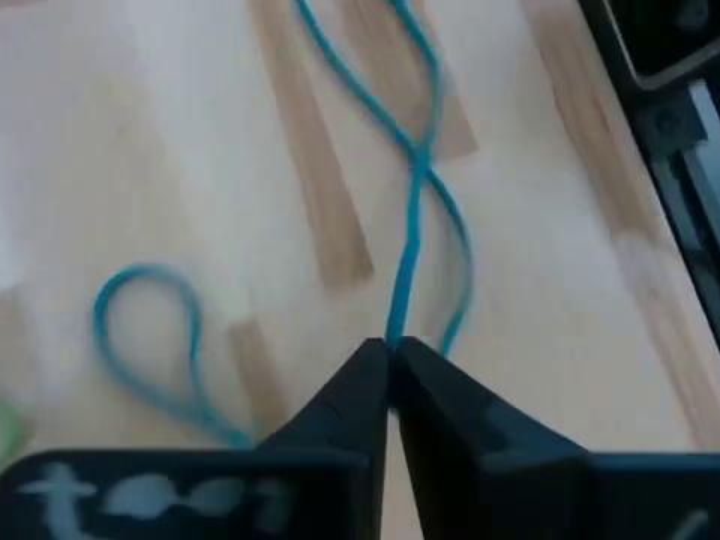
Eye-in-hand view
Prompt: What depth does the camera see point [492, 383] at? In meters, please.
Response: about 0.137 meters

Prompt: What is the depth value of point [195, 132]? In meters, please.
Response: about 0.133 meters

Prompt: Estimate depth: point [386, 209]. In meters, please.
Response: about 0.140 meters

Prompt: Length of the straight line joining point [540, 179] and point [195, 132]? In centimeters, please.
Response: about 10.3 centimeters

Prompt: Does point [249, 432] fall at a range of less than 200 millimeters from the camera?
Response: yes

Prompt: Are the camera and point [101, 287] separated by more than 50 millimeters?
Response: yes

